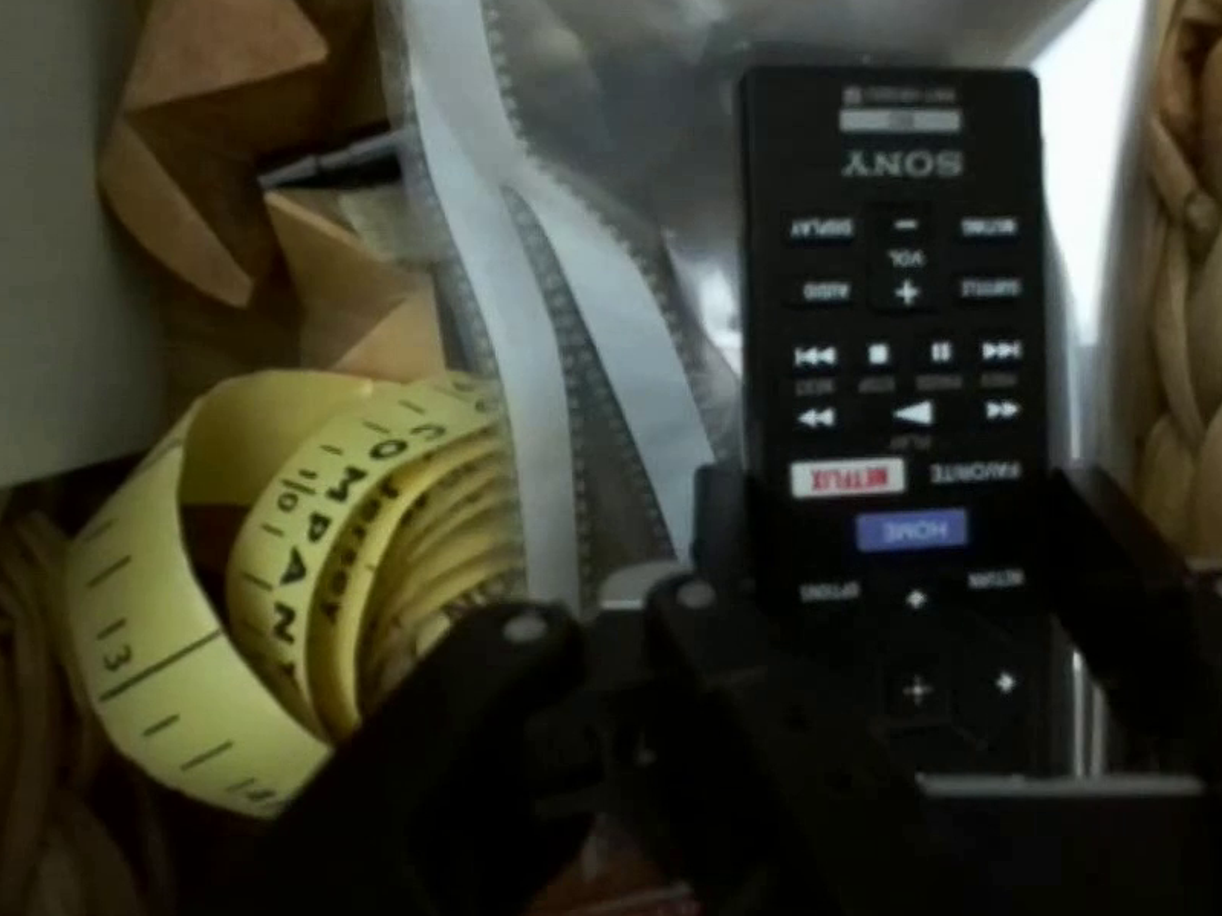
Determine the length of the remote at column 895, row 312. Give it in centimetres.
Best guess, 8.6 cm.
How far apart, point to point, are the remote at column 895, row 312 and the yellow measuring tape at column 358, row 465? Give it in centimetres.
Estimated: 7.1 cm.
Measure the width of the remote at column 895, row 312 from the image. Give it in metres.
About 0.041 m across.
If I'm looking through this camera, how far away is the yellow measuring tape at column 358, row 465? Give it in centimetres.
That's 14.1 cm.
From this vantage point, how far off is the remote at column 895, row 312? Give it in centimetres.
It's roughly 14.6 cm from the lens.
